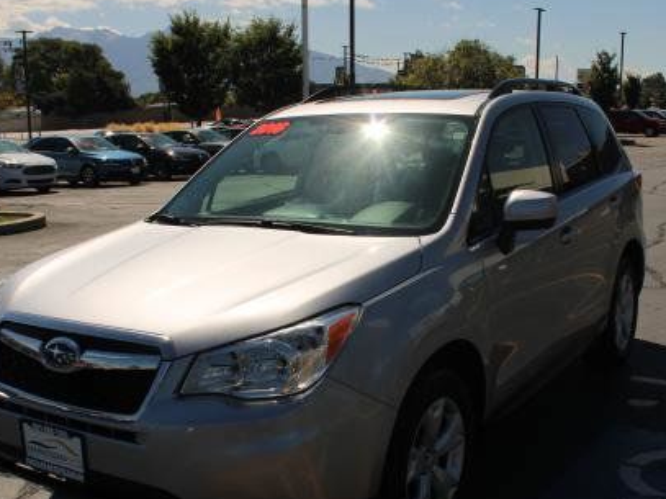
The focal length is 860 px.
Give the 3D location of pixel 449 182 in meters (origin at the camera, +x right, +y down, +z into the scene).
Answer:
(0.51, -0.29, 3.80)

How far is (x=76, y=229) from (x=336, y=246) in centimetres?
1104

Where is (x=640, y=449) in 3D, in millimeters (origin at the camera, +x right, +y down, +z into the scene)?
(1600, 1038, 4454)

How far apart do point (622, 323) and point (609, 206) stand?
960 millimetres

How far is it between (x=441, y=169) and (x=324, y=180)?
56 centimetres

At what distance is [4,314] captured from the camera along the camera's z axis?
3234 mm

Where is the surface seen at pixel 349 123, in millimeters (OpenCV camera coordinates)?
(83, -635, 4393)

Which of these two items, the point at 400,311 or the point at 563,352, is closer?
the point at 400,311

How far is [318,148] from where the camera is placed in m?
4.32

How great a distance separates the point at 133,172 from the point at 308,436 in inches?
911

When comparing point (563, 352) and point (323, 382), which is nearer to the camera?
point (323, 382)

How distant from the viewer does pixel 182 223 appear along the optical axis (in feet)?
13.6

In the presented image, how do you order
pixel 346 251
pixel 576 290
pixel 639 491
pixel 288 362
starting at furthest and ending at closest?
pixel 576 290
pixel 639 491
pixel 346 251
pixel 288 362

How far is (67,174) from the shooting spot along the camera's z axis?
976 inches

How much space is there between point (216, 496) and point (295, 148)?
2.16 m

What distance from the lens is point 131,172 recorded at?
81.8 ft

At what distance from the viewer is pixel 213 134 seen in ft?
105

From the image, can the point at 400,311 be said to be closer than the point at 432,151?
Yes

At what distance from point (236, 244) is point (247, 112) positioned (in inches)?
2786

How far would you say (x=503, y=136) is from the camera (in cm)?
423

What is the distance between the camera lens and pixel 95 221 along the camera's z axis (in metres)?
14.8

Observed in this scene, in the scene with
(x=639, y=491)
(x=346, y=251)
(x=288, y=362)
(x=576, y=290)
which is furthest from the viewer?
(x=576, y=290)

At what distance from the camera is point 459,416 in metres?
3.46
